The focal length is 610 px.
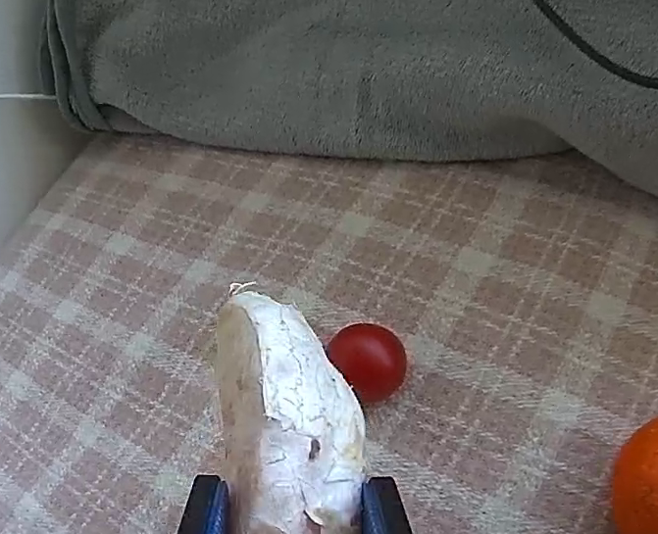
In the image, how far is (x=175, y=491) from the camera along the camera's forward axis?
185 mm

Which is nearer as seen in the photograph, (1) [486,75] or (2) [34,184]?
(1) [486,75]

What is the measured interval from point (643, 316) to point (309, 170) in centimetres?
14.5

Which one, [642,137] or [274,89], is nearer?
[642,137]

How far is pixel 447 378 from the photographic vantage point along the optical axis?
0.611 ft

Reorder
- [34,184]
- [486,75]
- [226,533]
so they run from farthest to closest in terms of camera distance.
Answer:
[34,184], [486,75], [226,533]

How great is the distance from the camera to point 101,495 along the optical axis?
0.628 feet

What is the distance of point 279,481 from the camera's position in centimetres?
10.6

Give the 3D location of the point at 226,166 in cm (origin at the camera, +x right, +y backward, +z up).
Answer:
(-4.7, -27.3, 4.7)

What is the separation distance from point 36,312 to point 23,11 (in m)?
0.17

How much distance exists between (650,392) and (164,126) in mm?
238

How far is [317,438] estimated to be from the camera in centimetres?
11.3

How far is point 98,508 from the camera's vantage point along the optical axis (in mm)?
189

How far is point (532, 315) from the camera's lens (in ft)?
0.62

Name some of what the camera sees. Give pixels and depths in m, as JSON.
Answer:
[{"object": "peeled pomelo segment", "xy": [284, 468], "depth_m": 0.108}]

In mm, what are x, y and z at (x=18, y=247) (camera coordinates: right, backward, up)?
(-161, -287, 14)

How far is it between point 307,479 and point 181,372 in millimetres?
115

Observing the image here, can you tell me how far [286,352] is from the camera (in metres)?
0.12
